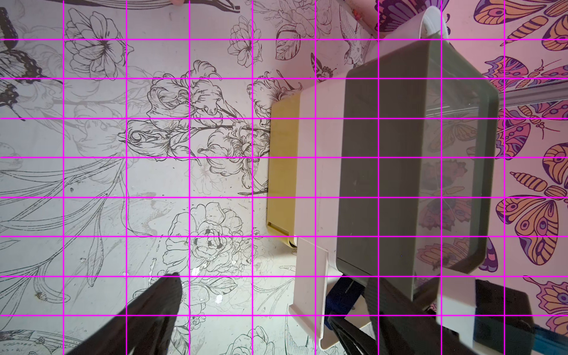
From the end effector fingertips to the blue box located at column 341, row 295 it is 0.177 m.
